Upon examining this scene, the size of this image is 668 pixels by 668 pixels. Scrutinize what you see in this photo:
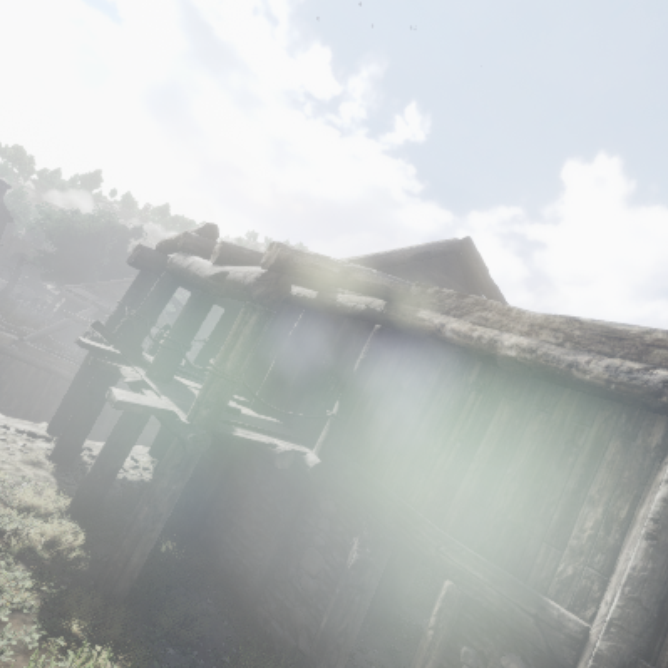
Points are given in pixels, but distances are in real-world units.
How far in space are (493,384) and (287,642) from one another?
439 centimetres

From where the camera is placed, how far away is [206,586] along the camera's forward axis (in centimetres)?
843

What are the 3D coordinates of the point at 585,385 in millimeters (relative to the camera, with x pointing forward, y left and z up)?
(5619, -2714, -562)

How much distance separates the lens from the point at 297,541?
8.11m

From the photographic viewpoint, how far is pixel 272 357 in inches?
430

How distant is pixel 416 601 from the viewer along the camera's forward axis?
11177 mm

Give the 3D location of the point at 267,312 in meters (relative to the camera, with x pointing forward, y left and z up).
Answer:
(7.33, 0.89, 0.29)

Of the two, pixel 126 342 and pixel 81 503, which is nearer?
pixel 81 503

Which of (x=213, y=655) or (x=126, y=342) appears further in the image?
(x=126, y=342)

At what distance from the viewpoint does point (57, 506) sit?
8.90 metres

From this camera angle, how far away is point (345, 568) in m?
7.02

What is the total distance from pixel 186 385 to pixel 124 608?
3.90m

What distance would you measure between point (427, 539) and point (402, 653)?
3931 millimetres

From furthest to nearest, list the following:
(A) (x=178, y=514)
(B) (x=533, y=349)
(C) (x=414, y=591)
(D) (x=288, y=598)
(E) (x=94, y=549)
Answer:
1. (C) (x=414, y=591)
2. (A) (x=178, y=514)
3. (E) (x=94, y=549)
4. (D) (x=288, y=598)
5. (B) (x=533, y=349)

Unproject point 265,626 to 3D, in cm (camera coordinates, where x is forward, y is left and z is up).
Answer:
(778, 95, -416)

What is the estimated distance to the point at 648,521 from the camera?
455 cm

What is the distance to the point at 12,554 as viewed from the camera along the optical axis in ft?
24.0

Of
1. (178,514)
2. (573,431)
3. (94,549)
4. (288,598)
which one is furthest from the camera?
(178,514)

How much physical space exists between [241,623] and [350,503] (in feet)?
7.87

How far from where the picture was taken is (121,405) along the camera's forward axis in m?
7.19

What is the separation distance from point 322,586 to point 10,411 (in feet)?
76.1

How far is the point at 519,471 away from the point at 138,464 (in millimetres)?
9672
